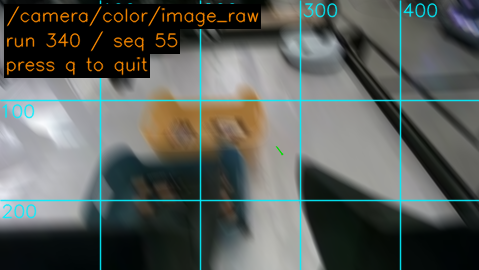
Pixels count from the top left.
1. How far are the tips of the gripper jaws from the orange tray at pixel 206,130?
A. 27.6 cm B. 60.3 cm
A. 27.6 cm
